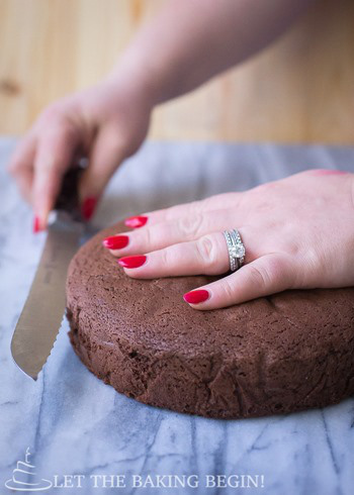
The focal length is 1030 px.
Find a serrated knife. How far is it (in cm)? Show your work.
Pixel: (50, 284)
Edges: (25, 373), (76, 169)
Size in the image = sqrt((76 - 25)^2 + (373 - 169)^2) = 210 px
Actual size: about 17.0 cm
Distance = focal length * actual size / size in the image = 1030 * 17.0 / 210 = 83.4 cm
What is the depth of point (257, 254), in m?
0.78
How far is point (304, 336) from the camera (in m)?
0.74
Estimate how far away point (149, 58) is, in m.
1.01
